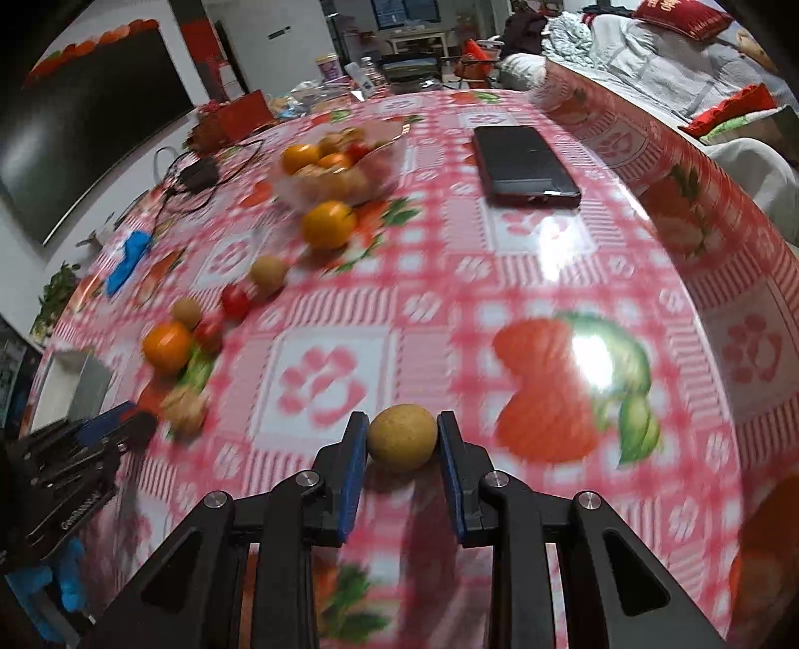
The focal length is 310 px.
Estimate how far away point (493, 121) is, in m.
0.310
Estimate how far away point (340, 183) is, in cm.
20.3
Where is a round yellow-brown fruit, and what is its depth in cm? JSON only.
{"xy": [267, 271], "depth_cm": 18.2}
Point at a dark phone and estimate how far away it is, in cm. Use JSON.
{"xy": [520, 169], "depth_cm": 21.4}
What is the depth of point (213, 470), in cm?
13.4
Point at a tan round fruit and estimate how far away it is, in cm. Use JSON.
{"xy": [400, 438], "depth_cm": 10.0}
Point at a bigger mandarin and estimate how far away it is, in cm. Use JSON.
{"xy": [331, 221], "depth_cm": 18.4}
